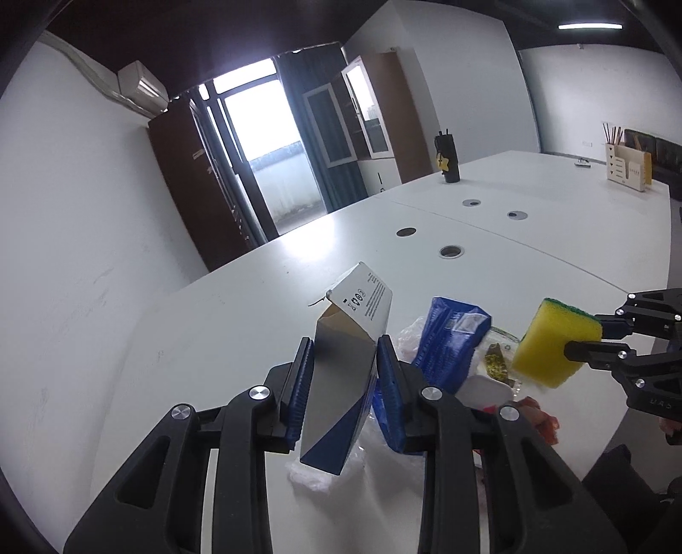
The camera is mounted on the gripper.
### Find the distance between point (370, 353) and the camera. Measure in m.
Approximately 0.113 m.

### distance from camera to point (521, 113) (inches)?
About 79.0 in.

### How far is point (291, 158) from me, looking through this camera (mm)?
Roughly 3127 mm from the viewpoint.

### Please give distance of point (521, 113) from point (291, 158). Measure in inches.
approx 116.4 in

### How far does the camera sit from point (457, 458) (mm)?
Approximately 50 mm.

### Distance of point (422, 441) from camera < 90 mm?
yes

